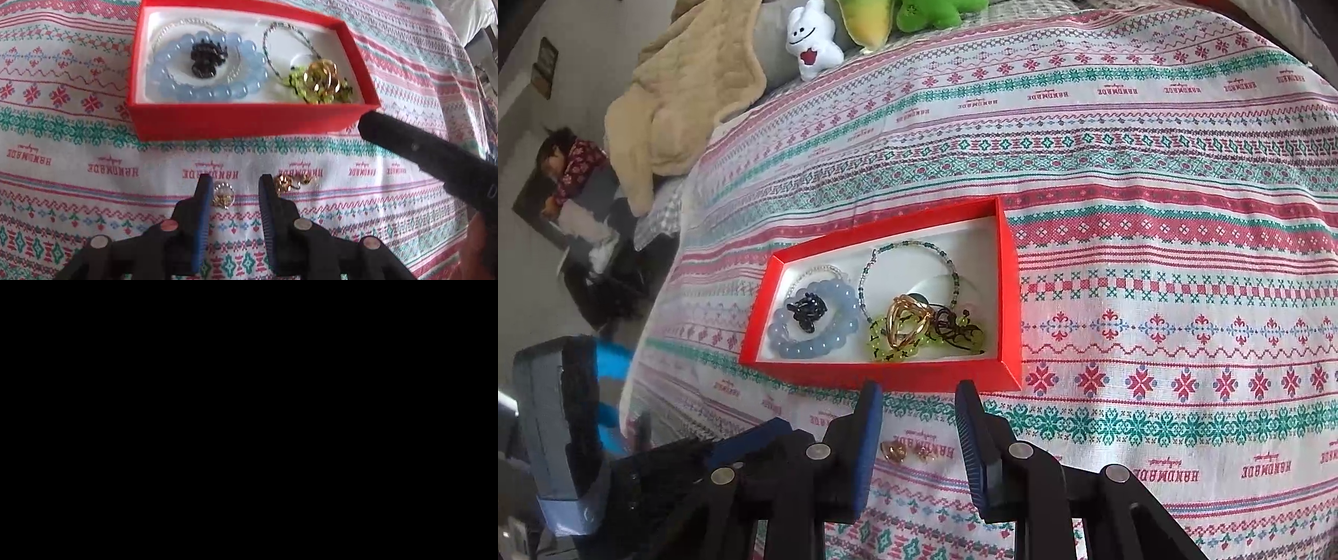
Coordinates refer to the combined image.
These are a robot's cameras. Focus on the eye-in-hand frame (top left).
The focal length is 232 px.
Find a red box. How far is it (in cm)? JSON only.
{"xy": [245, 120], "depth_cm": 14.0}
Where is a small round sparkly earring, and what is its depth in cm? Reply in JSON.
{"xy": [223, 195], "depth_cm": 15.4}
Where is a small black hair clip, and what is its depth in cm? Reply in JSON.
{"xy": [207, 60], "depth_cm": 13.9}
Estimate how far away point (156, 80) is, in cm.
12.6
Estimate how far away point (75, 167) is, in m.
0.13
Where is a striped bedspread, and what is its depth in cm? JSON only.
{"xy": [56, 150], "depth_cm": 12.4}
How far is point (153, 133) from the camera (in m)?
0.14
